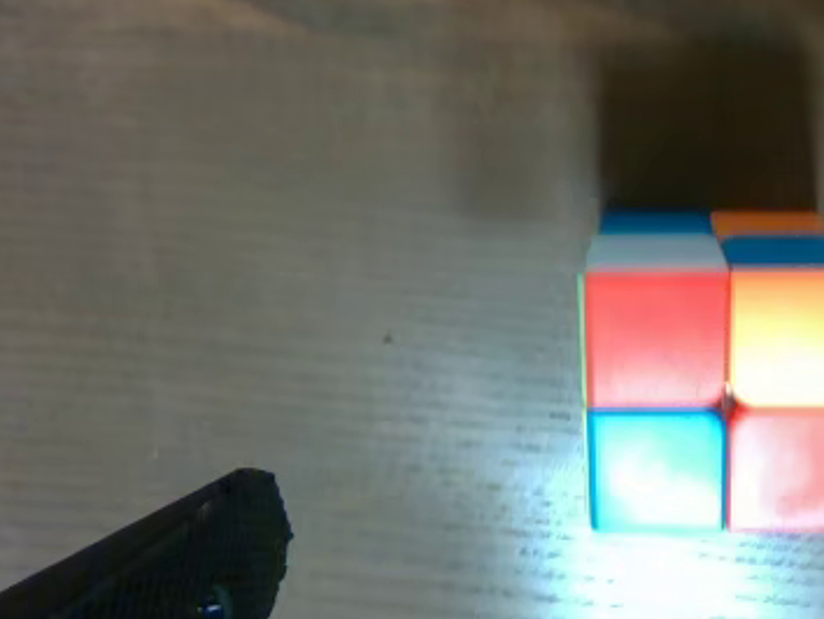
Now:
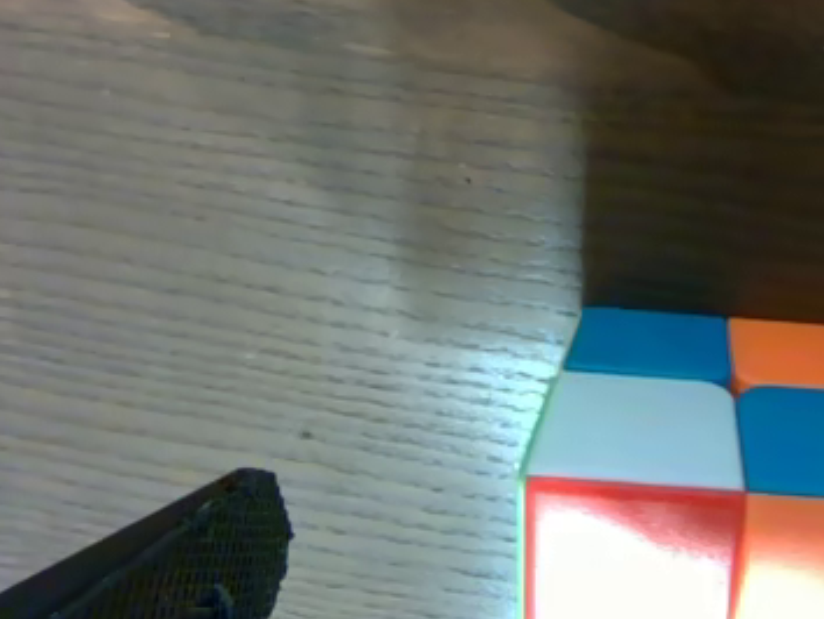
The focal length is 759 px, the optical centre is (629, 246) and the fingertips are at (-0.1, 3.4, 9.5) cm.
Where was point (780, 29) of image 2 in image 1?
[733, 1]
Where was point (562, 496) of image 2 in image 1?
[608, 285]
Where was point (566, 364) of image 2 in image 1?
[598, 235]
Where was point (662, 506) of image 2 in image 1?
[675, 285]
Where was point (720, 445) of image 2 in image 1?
[710, 255]
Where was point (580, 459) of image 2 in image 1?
[618, 264]
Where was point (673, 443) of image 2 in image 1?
[678, 252]
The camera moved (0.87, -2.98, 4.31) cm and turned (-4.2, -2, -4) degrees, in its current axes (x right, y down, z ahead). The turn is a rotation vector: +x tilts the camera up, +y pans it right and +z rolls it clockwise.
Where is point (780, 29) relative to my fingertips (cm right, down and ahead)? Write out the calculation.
Same point in image 1: (733, 1)
Lens distortion: small
With the camera's turn undone = (733, 1) rotated by (4.2, 2, 4) degrees = (783, -55)
Shift in y = -55 - 29 = -84 px
Pixels from centre = -55 - 246 = -301 px
Depth = (focal length · move down - pixels from centre · move ahead) / shift = (759 · (-2.98) - (-301) · 4.31) / (-84) = (-2261.82 - (-1297.31)) / (-84) = -964.51 / (-84) = 11.5 cm
Right of the camera = (x - centre x) · depth / focal length = (780 - 629) · 11.5 / 759 = 2.3 cm
Down from the camera = (y - centre y) · depth / focal length = (29 - 246) · 11.5 / 759 = -3.3 cm
Offset = (right, down, depth) - fingertips = (2.3, -3.3, 11.5) - (-0.1, 3.4, 9.5) = (2.4, -6.7, 2.0) cm
Would the fingertips close on that exact spot? no
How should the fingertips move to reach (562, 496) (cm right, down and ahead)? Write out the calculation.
Same point in image 1: (608, 285)
Lens distortion: small
With the camera's turn undone = (608, 285) rotated by (4.2, 2, 4) degrees = (634, 229)
Shift in y = 229 - 496 = -267 px
Pixels from centre = 229 - 246 = -17 px
Depth = (focal length · move down - pixels from centre · move ahead) / shift = (759 · (-2.98) - (-17) · 4.31) / (-267) = (-2261.82 - (-73.27)) / (-267) = -2188.55 / (-267) = 8.2 cm
Right of the camera = (x - centre x) · depth / focal length = (562 - 629) · 8.2 / 759 = -0.7 cm
Down from the camera = (y - centre y) · depth / focal length = (496 - 246) · 8.2 / 759 = 2.7 cm
Offset = (right, down, depth) - fingertips = (-0.7, 2.7, 8.2) - (-0.1, 3.4, 9.5) = (-0.6, -0.7, -1.3) cm
Would the fingertips close on that exact spot? maybe
